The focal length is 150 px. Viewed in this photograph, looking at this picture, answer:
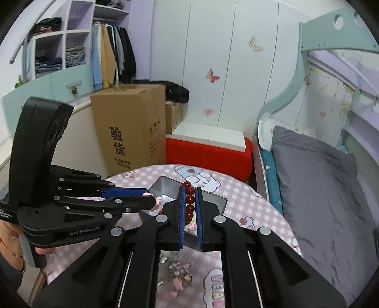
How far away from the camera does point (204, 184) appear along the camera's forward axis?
0.366 m

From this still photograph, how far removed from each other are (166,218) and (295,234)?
0.654 metres

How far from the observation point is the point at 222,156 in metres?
1.168

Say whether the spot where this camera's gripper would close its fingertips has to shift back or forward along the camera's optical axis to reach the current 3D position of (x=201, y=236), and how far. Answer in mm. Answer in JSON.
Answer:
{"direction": "back", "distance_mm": 63}

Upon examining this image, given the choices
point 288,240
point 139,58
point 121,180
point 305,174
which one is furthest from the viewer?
point 139,58

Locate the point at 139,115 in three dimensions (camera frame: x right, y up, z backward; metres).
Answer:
(-0.267, 0.215, -0.749)

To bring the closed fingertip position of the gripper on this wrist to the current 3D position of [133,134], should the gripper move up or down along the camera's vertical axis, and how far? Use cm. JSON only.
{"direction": "up", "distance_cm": 15.8}

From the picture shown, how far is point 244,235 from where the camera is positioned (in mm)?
61

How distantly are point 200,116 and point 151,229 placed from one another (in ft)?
4.657

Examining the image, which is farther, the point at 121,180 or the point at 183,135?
the point at 183,135

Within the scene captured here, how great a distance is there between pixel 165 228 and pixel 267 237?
0.052m

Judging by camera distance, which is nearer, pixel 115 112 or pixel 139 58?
pixel 115 112

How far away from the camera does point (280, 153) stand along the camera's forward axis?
0.888m

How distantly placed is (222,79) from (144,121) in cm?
82.1

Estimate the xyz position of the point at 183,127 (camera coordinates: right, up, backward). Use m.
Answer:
(-0.049, 0.260, -1.368)

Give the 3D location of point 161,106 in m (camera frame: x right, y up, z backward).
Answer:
(-0.188, 0.330, -0.967)

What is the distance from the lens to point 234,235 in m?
0.059

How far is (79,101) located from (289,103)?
1762mm

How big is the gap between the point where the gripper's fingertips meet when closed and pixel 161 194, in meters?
0.214

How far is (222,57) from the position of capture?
1039 mm

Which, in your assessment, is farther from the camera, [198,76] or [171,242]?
[198,76]

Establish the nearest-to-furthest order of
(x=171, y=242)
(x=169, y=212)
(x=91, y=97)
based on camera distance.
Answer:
(x=171, y=242), (x=169, y=212), (x=91, y=97)

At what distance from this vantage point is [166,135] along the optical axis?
123.9cm

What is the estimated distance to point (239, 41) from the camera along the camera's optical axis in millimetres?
914

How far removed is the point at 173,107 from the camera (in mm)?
1124

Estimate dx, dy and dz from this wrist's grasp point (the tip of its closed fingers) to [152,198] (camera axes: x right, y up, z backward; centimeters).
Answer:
(-4.2, -1.4, -2.9)

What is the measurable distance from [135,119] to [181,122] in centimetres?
71.4
